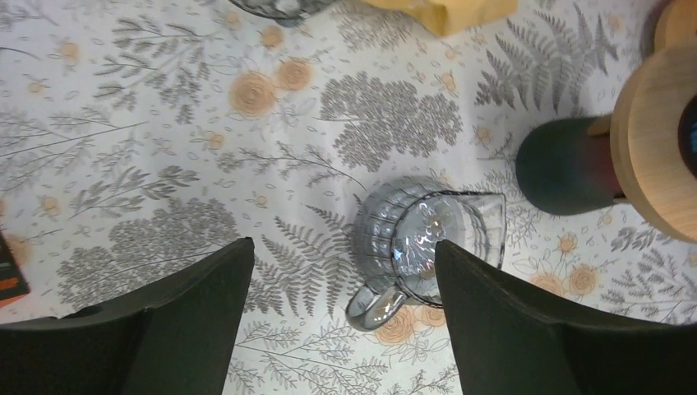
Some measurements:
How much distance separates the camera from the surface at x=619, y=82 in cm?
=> 34.5 cm
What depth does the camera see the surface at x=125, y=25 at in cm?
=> 30.2 cm
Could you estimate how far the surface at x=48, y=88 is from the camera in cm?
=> 29.4 cm
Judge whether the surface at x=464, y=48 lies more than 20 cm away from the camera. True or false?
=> true
